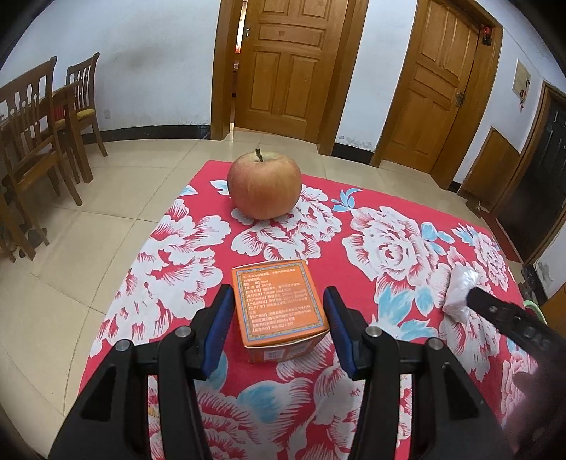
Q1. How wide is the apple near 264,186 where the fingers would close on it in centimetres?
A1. About 6.7cm.

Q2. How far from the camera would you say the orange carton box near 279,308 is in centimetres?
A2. About 10.6cm.

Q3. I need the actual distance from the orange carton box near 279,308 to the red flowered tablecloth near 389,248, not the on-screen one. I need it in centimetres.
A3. About 16.2cm.

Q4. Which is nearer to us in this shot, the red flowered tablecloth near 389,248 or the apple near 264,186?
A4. The apple.

